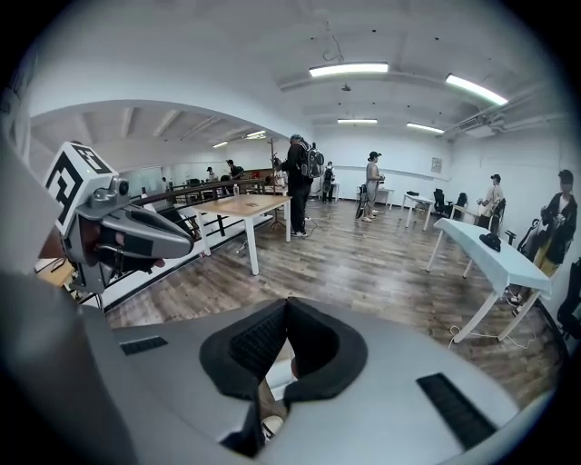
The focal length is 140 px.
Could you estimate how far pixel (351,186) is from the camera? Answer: About 533.2 centimetres.
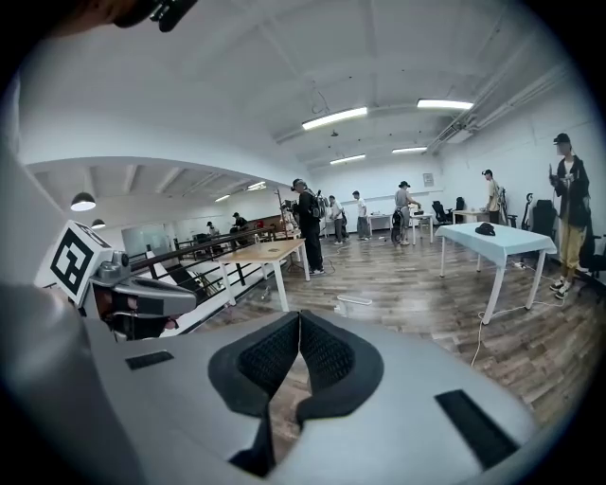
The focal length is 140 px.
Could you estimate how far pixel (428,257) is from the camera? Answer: About 232.7 centimetres.
